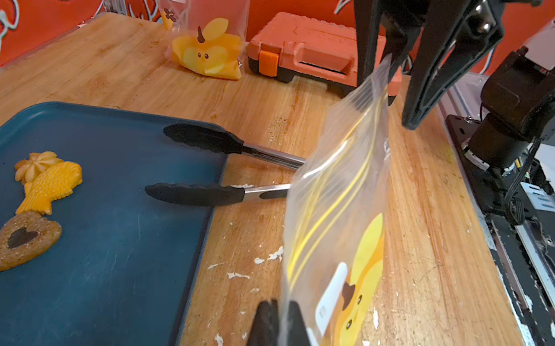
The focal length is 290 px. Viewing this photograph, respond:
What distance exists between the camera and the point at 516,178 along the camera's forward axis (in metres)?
0.38

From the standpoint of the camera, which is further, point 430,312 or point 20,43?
point 20,43

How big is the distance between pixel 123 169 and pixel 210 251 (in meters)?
0.14

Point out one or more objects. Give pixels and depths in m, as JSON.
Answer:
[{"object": "orange tool case", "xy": [311, 44], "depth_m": 0.503}]

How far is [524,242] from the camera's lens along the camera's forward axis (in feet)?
1.13

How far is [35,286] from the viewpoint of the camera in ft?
0.82

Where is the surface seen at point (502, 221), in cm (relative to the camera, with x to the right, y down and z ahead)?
(28.1, 5.6, 36.3)

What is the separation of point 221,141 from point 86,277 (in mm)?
190

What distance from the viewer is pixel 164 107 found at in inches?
17.05

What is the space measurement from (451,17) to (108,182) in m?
0.34

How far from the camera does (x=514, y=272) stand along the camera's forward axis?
319 mm

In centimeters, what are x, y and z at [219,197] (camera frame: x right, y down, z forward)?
(-6.0, 2.3, 30.6)

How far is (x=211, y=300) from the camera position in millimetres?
263

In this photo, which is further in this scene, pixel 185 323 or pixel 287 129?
pixel 287 129

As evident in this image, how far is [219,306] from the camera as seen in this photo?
10.23 inches

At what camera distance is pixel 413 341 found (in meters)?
0.26

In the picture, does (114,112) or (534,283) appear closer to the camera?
(534,283)

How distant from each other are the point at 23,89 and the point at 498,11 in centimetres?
56.4
